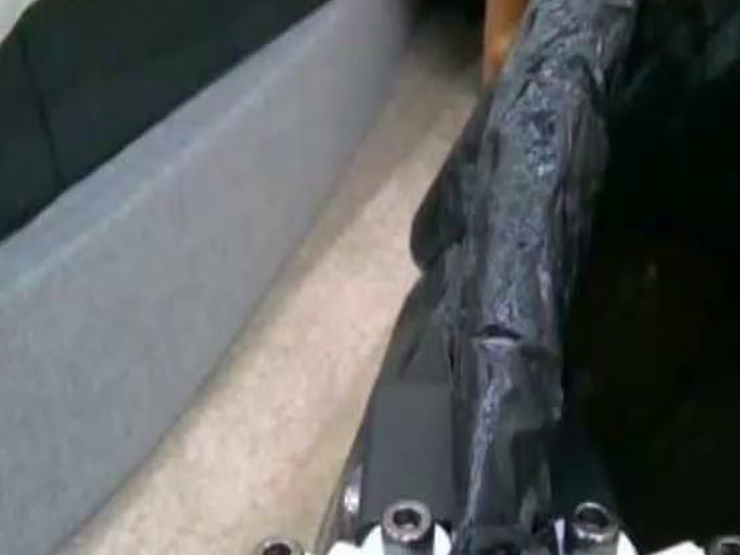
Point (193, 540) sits 51 cm from the camera.
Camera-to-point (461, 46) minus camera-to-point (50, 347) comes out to 71 cm.
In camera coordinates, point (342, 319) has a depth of 69 cm.
